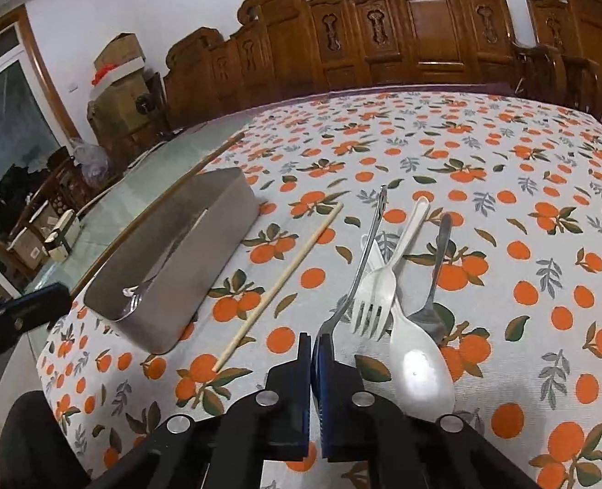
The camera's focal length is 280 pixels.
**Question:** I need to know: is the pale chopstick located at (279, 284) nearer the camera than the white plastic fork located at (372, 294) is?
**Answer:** no

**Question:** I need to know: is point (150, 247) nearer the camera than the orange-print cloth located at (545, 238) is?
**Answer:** no

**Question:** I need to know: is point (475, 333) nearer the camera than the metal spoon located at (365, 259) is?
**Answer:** yes

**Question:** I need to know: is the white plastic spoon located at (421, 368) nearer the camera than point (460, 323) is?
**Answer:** yes

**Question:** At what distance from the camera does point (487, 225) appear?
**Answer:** 0.205 meters from the camera.

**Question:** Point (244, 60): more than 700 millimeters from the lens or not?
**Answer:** yes

